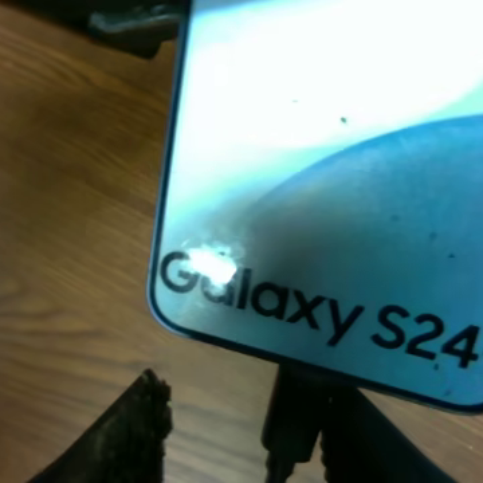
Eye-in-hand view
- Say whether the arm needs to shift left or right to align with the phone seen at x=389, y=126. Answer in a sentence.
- For alignment with the phone, the direction of travel is right.
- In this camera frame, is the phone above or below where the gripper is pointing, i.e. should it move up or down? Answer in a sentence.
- To face the phone head-on, the arm should shift in its camera frame up.
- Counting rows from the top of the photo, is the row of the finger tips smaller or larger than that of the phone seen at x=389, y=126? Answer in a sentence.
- The row number is larger for the finger tips.
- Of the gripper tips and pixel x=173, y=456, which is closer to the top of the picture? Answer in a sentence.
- The gripper tips are closer to the top edge than pixel x=173, y=456.
